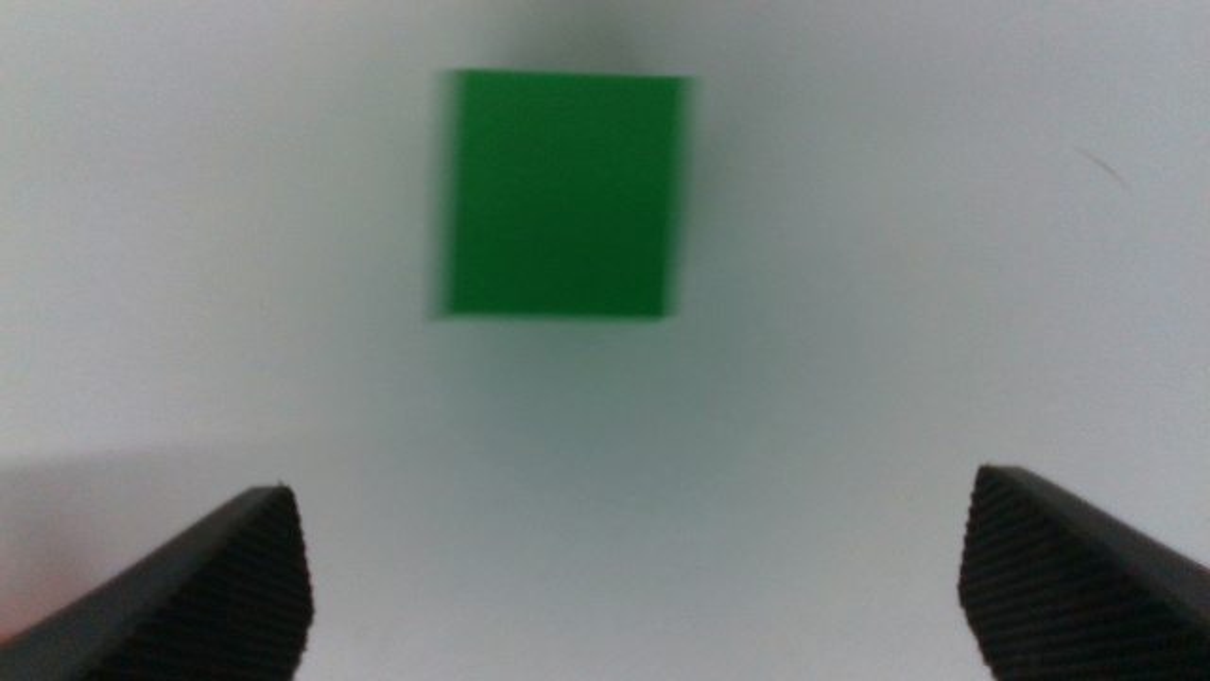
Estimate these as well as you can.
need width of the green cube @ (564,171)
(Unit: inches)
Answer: I'd say 1.8 inches.
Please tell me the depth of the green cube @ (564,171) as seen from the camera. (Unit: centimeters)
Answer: Approximately 16.9 centimeters.
